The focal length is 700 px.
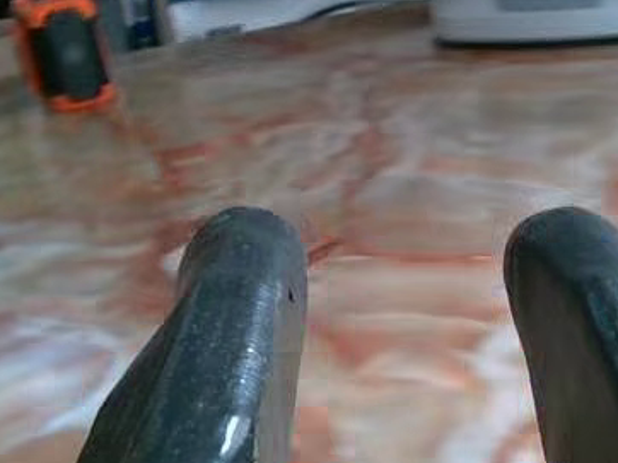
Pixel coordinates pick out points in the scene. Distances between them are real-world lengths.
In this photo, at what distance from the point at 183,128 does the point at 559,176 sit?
0.293 metres

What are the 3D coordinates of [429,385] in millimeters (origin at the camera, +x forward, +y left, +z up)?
(264, -47, -59)

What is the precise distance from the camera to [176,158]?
1.647 ft

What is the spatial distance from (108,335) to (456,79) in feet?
1.303

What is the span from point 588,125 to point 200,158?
0.276 metres

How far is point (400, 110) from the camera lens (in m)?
0.541

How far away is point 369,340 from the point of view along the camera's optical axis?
293 mm

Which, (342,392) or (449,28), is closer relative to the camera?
(342,392)

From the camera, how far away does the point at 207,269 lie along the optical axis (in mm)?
81

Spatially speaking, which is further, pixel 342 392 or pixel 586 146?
pixel 586 146

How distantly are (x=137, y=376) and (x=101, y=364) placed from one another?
0.804ft

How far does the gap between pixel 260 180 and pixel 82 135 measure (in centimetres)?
19.7

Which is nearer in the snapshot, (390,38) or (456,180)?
(456,180)

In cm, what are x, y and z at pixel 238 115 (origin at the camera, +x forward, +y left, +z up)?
(56.9, 5.7, 9.5)

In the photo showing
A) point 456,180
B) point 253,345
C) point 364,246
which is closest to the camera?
point 253,345

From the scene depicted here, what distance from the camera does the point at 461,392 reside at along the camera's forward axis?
0.850 feet

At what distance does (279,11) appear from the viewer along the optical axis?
1.050 meters

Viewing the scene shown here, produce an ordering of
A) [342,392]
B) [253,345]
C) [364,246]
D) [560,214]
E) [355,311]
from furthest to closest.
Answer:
[364,246] > [355,311] > [342,392] > [560,214] > [253,345]

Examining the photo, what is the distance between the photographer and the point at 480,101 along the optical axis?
539 millimetres

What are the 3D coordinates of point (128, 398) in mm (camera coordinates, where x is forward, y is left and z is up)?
(66, 16, -15)

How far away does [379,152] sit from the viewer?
468 millimetres

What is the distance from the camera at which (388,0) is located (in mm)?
1102

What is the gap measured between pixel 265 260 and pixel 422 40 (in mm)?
694
